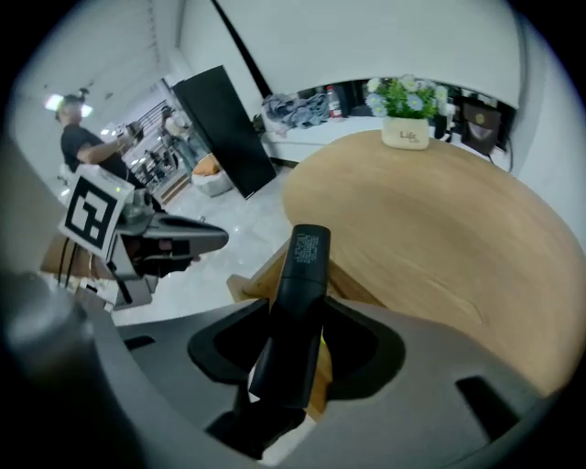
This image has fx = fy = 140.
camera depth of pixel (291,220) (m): 0.235
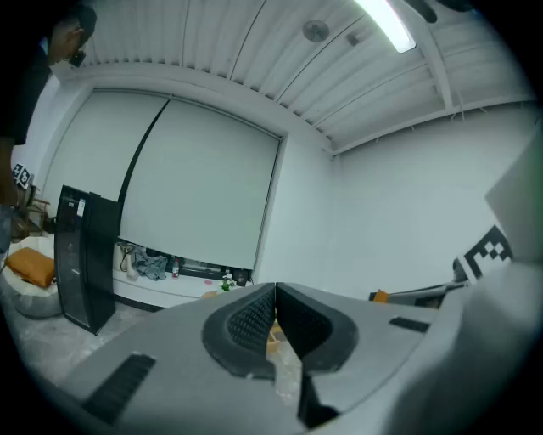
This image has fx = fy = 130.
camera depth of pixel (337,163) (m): 2.018
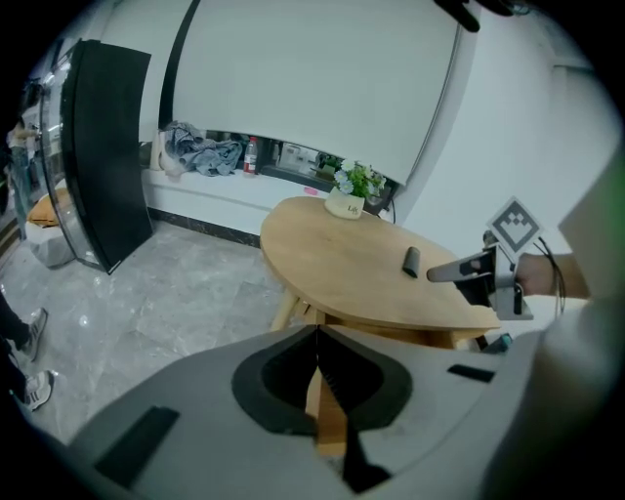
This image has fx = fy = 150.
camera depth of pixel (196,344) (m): 0.396
